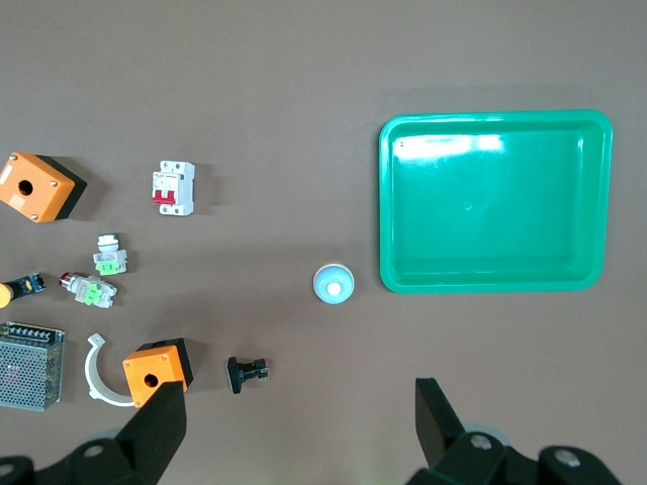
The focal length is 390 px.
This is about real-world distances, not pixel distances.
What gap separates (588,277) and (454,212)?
221 mm

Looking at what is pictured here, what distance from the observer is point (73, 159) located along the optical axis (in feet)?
1.99

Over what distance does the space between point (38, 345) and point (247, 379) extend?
1.104 ft

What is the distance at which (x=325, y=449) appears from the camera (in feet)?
2.20

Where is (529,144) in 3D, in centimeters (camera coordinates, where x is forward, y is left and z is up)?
(58.2, -30.5, 14.9)

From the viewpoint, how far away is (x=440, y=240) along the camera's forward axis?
0.61m

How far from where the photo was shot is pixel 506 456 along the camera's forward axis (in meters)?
0.10

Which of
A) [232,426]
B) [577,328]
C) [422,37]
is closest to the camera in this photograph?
[422,37]

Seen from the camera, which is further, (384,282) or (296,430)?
(296,430)

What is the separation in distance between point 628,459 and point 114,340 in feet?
2.90

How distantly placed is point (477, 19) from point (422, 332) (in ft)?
1.57

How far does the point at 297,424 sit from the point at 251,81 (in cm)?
56.1

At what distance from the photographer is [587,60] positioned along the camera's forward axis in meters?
0.56

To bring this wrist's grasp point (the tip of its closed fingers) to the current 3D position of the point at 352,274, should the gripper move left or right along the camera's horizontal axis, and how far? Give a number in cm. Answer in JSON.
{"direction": "right", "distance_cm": 5.3}

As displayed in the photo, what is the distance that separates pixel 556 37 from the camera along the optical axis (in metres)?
0.56

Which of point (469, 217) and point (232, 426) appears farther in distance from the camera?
point (232, 426)

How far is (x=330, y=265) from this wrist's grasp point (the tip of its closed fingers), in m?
0.46

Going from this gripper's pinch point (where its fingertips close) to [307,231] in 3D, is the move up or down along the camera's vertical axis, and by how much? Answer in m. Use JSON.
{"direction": "up", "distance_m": 0.079}

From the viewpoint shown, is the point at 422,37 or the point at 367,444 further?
the point at 367,444

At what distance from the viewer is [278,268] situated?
623 millimetres

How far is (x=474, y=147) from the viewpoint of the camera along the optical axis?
58.5 centimetres

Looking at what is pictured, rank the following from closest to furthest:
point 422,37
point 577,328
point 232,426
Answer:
1. point 422,37
2. point 577,328
3. point 232,426

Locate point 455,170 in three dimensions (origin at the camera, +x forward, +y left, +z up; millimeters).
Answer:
(591, -196, 112)

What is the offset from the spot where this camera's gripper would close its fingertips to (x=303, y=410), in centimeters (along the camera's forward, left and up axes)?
(49.6, 2.7, -22.2)

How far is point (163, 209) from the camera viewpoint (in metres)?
0.57

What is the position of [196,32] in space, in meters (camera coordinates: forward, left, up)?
(0.573, 0.191, 0.312)

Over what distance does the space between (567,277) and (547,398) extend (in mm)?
212
